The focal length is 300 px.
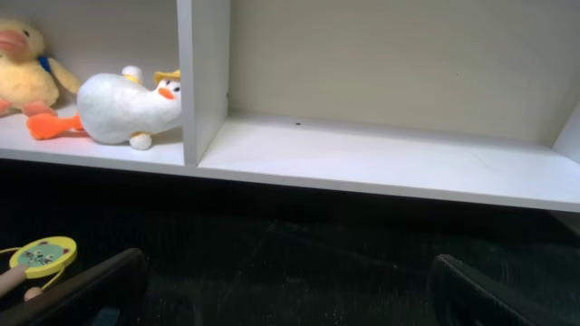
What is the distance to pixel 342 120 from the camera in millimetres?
473

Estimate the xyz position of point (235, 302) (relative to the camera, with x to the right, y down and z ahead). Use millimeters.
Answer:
(-50, 128, 276)

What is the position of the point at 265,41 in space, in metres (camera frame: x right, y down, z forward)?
(-0.032, -0.177, 0.419)

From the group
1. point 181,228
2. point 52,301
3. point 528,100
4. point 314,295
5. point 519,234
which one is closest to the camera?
point 52,301

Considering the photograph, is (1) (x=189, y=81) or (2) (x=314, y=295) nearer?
(1) (x=189, y=81)

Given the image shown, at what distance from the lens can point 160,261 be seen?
1.028 feet

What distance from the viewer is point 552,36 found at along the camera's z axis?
41.5 centimetres

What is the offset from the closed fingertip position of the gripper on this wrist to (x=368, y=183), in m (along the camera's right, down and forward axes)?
(0.083, -0.016, 0.212)

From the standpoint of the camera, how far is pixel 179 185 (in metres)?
0.448

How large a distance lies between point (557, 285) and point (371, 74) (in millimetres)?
342

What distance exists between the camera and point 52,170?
44.8cm

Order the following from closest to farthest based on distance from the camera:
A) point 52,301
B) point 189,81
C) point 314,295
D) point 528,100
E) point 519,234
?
point 52,301 → point 189,81 → point 314,295 → point 519,234 → point 528,100

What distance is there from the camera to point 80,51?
1.309 feet

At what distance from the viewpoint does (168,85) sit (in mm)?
308

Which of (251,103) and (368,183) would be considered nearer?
(368,183)

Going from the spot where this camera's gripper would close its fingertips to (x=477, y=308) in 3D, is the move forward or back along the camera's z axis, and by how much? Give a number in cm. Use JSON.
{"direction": "back", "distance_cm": 2.4}

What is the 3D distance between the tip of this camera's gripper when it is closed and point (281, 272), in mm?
232

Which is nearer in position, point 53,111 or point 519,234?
point 53,111

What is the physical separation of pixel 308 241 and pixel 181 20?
268 millimetres

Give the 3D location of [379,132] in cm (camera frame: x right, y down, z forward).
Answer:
(13.6, -5.0, 44.4)

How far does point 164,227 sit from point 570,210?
467 millimetres

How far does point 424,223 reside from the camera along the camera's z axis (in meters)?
0.417

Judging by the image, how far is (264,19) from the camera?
406mm

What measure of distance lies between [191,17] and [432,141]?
0.362m

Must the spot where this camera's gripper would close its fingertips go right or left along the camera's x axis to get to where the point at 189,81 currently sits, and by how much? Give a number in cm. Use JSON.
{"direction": "left", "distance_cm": 8.9}

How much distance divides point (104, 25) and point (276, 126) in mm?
260

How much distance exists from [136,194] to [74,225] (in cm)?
8.3
